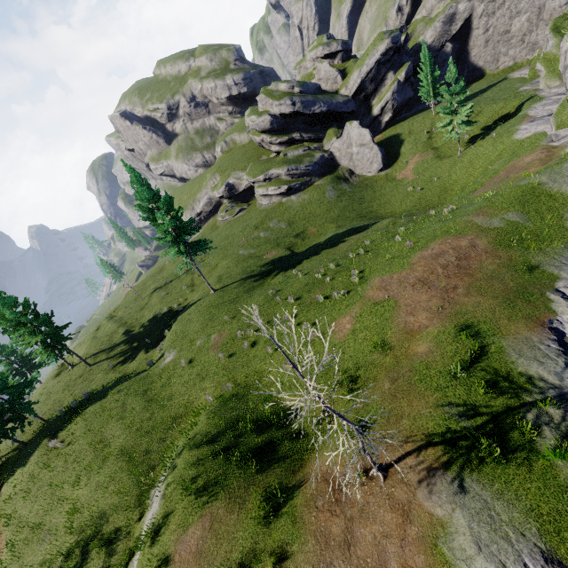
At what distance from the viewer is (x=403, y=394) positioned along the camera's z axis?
40.5 feet

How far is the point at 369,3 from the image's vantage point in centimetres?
6800

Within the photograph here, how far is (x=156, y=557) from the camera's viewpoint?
438 inches

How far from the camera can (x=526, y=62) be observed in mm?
45844

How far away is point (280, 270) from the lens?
32812 mm

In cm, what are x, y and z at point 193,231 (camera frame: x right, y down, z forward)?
(-906, -526, 2828)

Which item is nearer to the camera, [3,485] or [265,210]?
[3,485]

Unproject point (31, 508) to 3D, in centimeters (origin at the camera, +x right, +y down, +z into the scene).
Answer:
(-1646, 1461, 1852)

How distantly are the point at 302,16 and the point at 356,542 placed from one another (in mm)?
102527

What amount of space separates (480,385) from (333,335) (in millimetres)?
8238

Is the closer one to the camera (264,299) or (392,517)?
(392,517)

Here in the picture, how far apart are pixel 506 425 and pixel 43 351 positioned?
3879 cm

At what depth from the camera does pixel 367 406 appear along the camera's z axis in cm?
1277

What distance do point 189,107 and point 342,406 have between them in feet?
248

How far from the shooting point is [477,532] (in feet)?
26.3

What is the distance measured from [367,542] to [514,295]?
1286 cm

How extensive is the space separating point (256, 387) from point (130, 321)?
28.8 m

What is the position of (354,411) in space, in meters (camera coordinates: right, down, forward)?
(3.23, 5.84, 13.02)

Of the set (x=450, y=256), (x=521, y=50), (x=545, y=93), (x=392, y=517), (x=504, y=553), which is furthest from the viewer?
(x=521, y=50)

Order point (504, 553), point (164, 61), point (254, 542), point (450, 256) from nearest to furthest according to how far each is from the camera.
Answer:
point (504, 553), point (254, 542), point (450, 256), point (164, 61)

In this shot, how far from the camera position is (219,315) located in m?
27.3

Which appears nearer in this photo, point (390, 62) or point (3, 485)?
point (3, 485)

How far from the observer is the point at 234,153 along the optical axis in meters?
58.8
